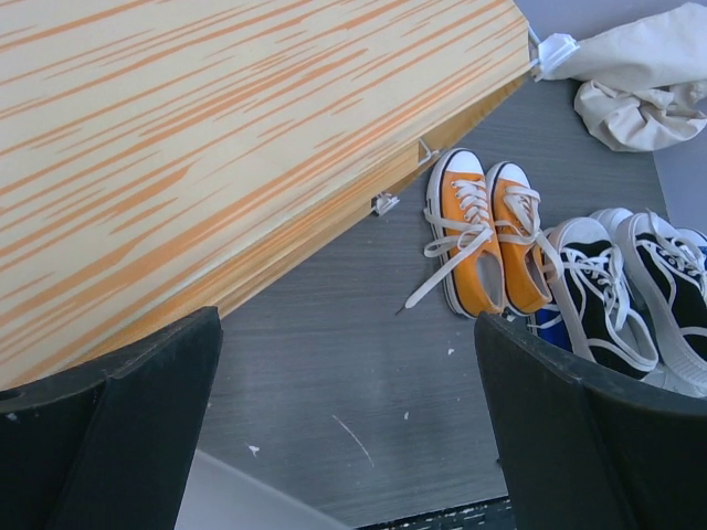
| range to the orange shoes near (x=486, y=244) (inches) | 22.8 |
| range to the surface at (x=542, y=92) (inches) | 30.9 |
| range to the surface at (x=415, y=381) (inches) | 22.1 |
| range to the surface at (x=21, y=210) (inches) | 7.0 |
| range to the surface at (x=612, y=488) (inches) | 2.9 |
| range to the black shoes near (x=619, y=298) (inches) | 21.3 |
